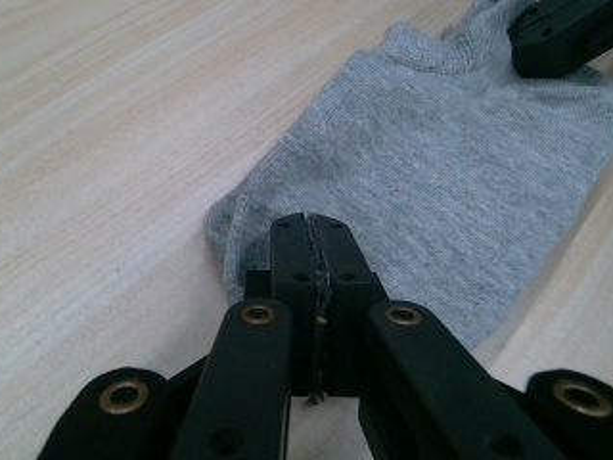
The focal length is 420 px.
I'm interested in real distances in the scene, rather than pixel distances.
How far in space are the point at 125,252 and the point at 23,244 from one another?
1.12 inches

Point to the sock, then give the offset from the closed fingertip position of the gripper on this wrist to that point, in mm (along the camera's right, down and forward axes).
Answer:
[439, 173], offset (40, -24, 13)

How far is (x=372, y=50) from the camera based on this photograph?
0.165 meters

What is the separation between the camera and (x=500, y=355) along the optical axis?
0.109m

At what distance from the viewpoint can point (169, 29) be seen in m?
0.159

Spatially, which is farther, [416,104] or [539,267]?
[416,104]

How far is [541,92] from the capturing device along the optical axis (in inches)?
6.12

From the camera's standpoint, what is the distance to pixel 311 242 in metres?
0.093

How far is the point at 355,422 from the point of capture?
0.337ft

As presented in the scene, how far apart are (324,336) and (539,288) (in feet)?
0.248

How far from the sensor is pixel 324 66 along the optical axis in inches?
6.37

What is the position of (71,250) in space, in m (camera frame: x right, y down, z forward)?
(-0.066, 0.006, 0.111)

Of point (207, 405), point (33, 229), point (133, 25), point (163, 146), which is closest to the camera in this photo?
point (207, 405)

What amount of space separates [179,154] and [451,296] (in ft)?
0.298

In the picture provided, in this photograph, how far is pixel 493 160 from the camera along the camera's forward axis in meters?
0.134

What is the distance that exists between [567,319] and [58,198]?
15.4 cm

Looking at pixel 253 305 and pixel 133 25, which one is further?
pixel 133 25

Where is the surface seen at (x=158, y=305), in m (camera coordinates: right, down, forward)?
(-0.040, 0.020, 0.108)
